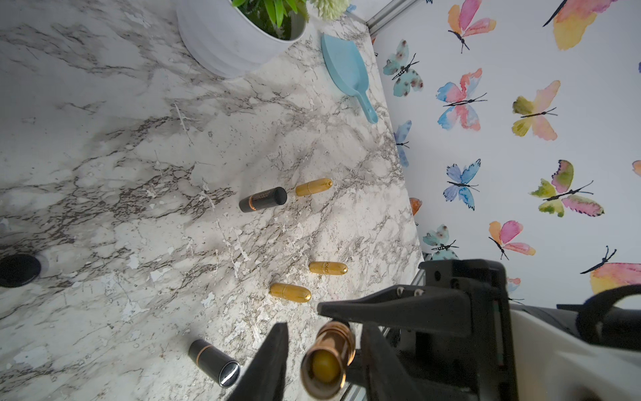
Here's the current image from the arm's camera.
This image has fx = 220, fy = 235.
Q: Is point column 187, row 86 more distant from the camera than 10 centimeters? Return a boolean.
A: True
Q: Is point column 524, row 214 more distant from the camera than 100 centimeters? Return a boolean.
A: False
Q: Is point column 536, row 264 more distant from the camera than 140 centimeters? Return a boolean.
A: False
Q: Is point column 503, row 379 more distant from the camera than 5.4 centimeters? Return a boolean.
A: True
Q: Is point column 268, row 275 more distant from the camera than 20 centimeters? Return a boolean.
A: True
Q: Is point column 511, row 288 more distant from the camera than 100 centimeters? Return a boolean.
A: False
